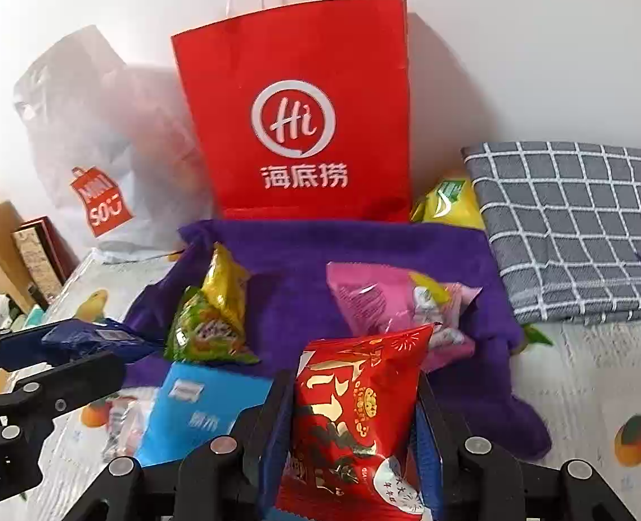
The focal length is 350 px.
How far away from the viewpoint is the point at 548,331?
268mm

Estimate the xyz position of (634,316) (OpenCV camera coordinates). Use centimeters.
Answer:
(32.8, 5.0, 24.9)

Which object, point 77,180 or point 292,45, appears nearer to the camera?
point 292,45

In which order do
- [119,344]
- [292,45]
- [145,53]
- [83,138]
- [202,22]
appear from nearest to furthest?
[119,344] < [292,45] < [83,138] < [202,22] < [145,53]

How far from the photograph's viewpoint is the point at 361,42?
26.0 centimetres

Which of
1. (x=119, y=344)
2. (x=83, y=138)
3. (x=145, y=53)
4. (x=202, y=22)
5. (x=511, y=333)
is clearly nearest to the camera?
(x=119, y=344)

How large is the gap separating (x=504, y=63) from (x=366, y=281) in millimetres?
322

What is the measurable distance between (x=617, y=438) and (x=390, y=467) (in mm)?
256

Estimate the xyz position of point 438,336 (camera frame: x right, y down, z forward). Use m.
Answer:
(0.087, 0.055, 0.240)

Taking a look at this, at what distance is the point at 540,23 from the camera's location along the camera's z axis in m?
0.280

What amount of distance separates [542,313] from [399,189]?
189 millimetres

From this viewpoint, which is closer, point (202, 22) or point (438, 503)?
point (438, 503)

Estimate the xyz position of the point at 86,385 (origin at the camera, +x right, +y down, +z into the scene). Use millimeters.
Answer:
(-95, 46, 109)

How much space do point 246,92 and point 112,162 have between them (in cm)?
17.2

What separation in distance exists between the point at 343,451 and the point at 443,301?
194 millimetres

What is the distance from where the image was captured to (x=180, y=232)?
1.339 ft

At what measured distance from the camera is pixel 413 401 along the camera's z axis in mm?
92

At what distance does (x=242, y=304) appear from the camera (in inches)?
12.90

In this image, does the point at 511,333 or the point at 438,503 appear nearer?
the point at 438,503

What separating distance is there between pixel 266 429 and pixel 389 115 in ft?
0.970

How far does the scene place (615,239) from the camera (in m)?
0.295

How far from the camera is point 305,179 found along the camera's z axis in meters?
0.366

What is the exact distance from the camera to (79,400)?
0.104 metres
